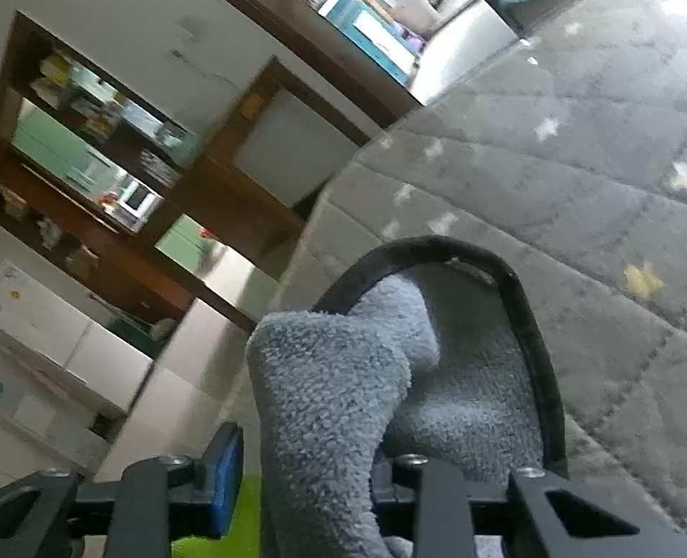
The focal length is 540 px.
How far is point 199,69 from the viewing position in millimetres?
2455

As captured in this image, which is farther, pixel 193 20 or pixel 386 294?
pixel 193 20

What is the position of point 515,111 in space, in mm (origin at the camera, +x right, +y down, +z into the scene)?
(136, -131, 393)

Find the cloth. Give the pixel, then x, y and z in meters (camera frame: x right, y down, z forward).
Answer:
(331, 407), at (-0.002, 0.026, 0.109)

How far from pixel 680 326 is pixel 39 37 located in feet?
10.66

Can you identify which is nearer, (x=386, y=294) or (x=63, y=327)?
(x=386, y=294)

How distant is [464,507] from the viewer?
0.255 ft

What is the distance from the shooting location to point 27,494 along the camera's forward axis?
0.230 ft

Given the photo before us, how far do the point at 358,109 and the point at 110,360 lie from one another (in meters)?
2.47

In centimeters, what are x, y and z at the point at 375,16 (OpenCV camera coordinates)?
(24.1, -172.6, 326.1)

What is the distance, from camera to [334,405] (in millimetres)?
109

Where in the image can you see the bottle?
(209, 551)

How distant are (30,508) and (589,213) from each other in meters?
0.27

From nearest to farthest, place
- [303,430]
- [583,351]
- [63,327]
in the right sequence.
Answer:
[303,430] < [583,351] < [63,327]

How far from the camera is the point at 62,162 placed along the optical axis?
3.45 metres

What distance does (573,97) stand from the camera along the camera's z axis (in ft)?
1.11

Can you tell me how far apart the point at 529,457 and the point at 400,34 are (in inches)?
149.39

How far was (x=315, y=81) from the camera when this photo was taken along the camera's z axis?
2364 mm

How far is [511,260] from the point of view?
29.0cm
